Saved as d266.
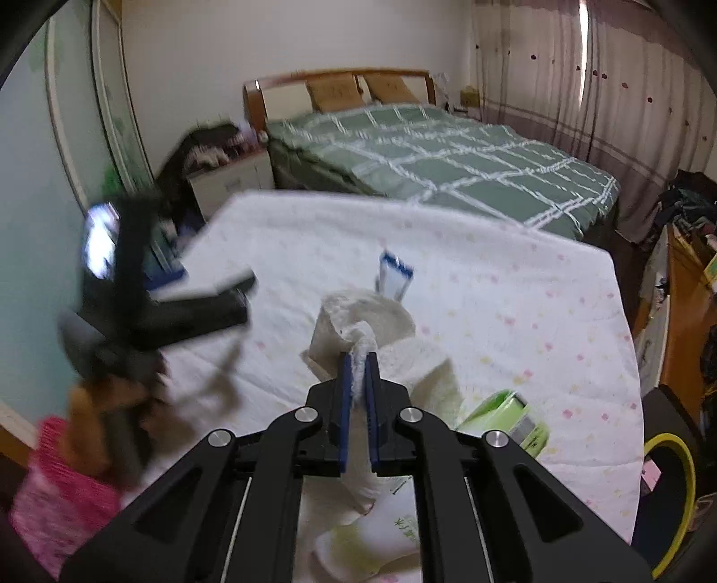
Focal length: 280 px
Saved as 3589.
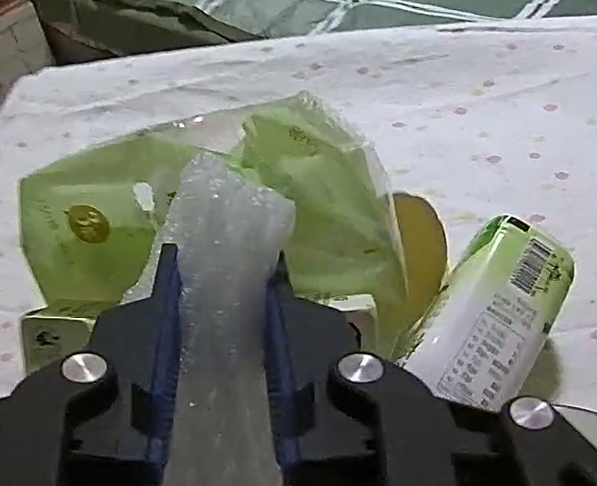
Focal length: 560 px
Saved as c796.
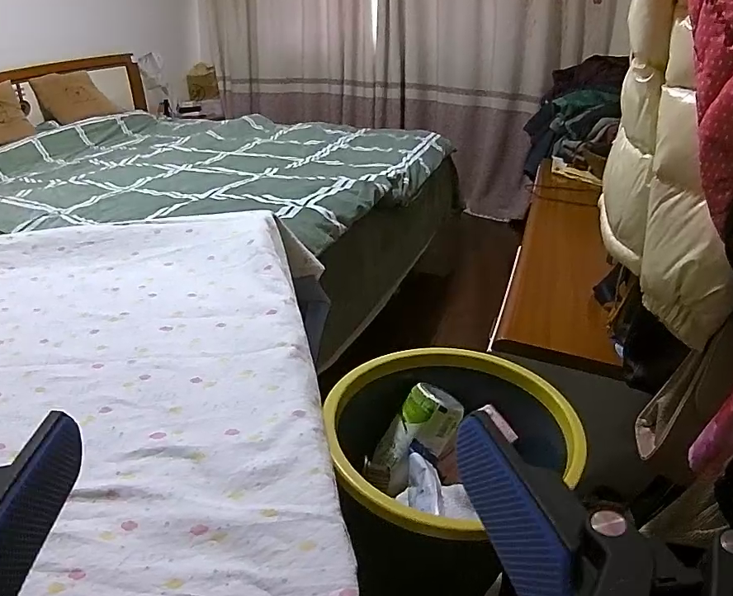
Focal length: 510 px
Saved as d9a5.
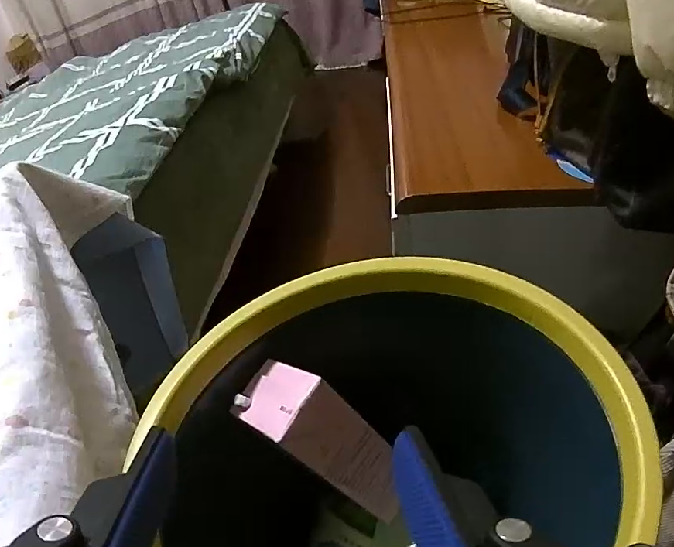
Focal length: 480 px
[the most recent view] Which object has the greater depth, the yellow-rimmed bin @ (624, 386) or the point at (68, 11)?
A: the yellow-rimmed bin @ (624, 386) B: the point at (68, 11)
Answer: B
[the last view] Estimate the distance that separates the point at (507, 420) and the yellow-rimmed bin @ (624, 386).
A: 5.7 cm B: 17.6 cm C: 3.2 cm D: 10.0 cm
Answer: D
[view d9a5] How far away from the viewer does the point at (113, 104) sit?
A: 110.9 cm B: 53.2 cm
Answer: A
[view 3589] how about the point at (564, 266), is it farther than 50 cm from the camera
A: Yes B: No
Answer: B
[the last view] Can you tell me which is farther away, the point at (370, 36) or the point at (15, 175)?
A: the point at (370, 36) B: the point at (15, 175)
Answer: A
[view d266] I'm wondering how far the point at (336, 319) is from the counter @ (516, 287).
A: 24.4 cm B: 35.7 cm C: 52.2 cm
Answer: A
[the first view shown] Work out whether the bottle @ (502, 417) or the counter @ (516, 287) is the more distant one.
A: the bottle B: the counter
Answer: B
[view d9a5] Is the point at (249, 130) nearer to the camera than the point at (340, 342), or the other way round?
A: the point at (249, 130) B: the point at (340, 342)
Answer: B
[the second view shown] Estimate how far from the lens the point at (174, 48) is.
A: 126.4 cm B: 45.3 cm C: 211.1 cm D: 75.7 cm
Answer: A
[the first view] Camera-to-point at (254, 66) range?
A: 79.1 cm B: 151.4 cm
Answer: B
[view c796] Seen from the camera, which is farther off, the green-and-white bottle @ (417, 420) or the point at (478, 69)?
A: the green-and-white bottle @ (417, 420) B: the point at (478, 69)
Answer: B
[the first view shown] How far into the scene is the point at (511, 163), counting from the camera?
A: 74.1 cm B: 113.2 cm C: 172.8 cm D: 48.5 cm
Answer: B
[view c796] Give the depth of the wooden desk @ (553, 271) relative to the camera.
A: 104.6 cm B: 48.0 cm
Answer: A
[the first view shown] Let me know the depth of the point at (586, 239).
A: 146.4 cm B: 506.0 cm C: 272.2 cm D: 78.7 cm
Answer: D
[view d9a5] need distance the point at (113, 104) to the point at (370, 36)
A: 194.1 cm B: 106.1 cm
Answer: A
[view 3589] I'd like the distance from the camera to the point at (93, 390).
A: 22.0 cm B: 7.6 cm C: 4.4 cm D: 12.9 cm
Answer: B
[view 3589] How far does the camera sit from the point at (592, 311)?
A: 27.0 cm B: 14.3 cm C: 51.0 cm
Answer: A
